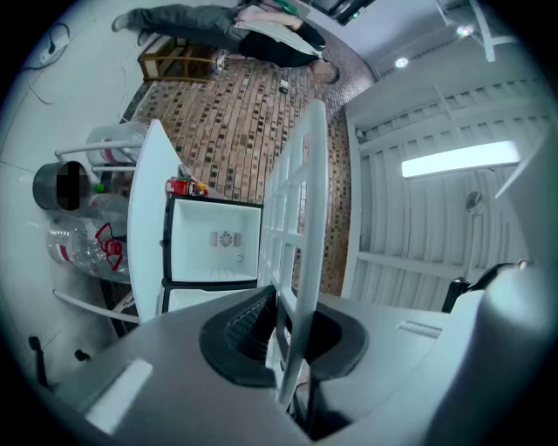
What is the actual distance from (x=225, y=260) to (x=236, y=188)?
1.686 feet

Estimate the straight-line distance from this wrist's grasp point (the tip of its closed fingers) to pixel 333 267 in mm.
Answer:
1489

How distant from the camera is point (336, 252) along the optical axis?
1.394 metres

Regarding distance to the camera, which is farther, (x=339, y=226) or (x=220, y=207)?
(x=339, y=226)

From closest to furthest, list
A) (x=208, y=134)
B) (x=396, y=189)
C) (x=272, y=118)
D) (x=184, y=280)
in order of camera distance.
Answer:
(x=184, y=280) → (x=208, y=134) → (x=272, y=118) → (x=396, y=189)

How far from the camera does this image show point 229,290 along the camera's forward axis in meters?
0.516

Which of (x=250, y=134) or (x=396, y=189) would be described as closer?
(x=250, y=134)

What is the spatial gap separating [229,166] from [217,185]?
0.174m

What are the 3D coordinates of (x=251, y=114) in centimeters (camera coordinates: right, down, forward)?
(-23.8, -94.9, 95.8)

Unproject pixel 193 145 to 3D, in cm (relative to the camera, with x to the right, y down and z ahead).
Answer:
(-62.0, -56.4, 78.5)

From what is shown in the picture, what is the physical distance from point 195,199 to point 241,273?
45.0 cm

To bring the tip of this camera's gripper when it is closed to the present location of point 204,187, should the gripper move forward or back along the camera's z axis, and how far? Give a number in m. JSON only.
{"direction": "forward", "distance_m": 0.484}

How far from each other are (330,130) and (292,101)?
1.849 ft

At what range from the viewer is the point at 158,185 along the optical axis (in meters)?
0.377

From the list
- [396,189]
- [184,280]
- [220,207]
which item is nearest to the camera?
[184,280]

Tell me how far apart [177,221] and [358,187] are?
192.6 cm

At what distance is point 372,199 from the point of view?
1.638 m

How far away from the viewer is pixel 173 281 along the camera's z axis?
45.1cm

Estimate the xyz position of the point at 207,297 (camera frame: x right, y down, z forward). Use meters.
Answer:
(-0.285, 0.307, 0.449)

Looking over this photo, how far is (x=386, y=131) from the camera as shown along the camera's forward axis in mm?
1372

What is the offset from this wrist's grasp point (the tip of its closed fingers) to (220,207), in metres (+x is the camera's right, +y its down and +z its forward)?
(-0.309, -0.125, 0.532)

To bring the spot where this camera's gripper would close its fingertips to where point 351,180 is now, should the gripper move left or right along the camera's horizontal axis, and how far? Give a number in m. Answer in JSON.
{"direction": "right", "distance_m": 0.925}

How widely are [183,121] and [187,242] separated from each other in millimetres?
919

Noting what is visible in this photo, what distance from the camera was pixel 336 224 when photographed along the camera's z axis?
4.541 ft

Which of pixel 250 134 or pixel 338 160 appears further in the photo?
pixel 338 160

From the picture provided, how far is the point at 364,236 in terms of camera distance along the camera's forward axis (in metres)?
1.705

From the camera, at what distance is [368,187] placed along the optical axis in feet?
5.550
